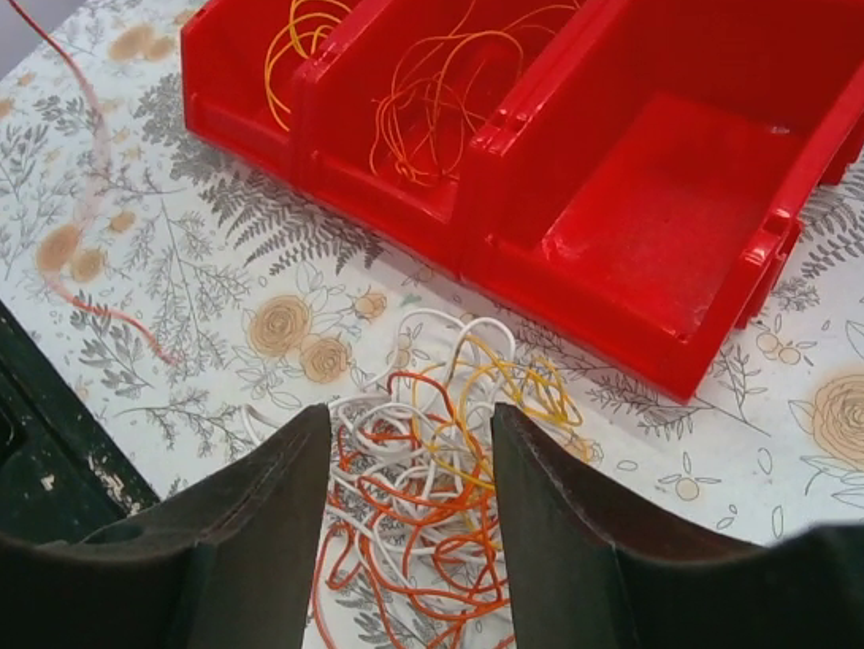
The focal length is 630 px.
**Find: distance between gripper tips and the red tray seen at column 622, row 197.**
232 millimetres

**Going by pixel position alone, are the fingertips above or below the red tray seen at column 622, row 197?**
below

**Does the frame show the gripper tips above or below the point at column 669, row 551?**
above

